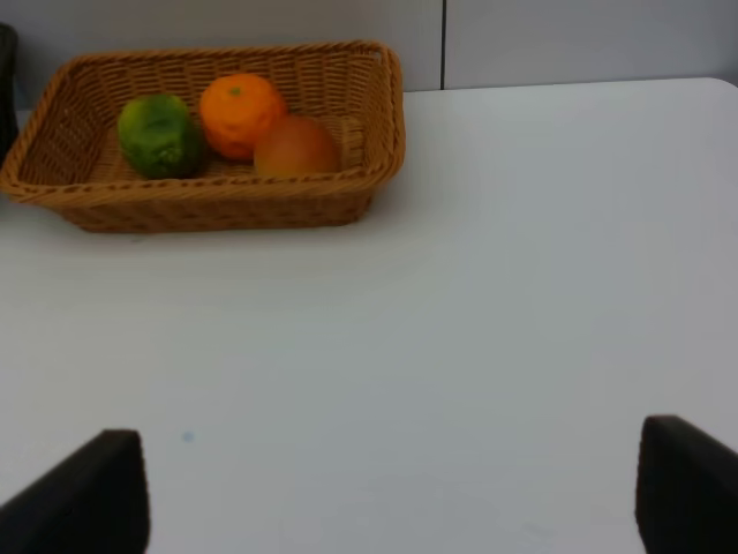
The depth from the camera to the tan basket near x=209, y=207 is 51.0 centimetres.
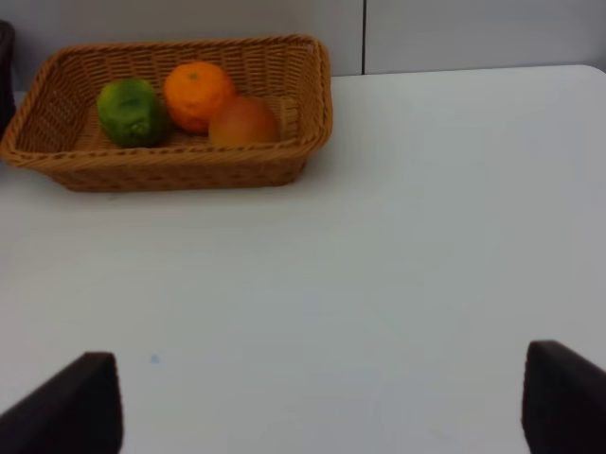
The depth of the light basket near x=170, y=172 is 51.5 centimetres.
